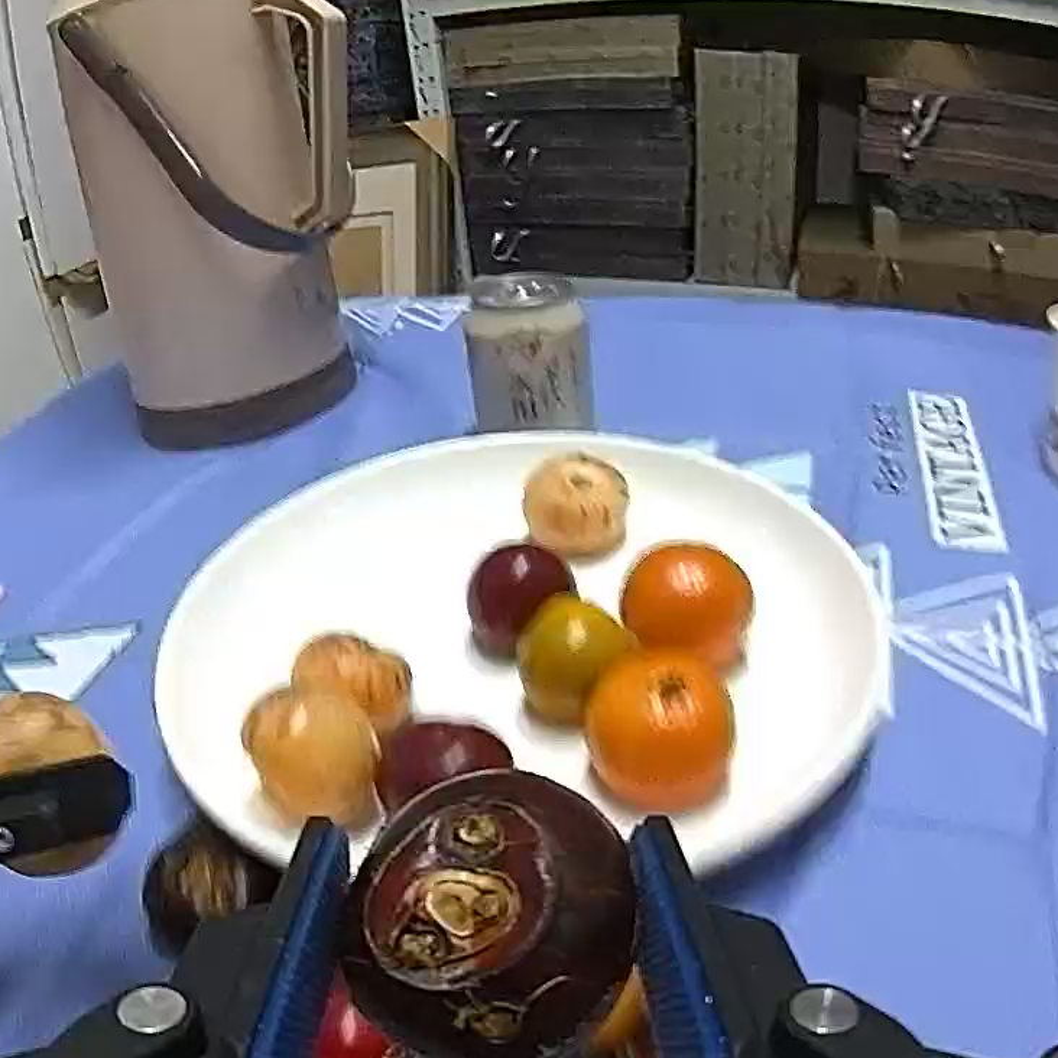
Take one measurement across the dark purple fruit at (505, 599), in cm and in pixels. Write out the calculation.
True span: about 4.1 cm
Opposite edges: (472, 636), (550, 551)
Span in pixels = sqrt((550 - 472)^2 + (636 - 551)^2) = 115 px
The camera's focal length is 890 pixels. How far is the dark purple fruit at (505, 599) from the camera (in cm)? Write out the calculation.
Depth = focal length * true span / span in pixels = 890 * 4.1 / 115 = 31.7 cm
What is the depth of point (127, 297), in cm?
50.0
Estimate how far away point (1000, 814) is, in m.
0.247
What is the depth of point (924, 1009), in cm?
20.1
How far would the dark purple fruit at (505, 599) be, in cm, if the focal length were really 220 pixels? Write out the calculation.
Depth = focal length * true span / span in pixels = 220 * 4.1 / 115 = 7.8 cm
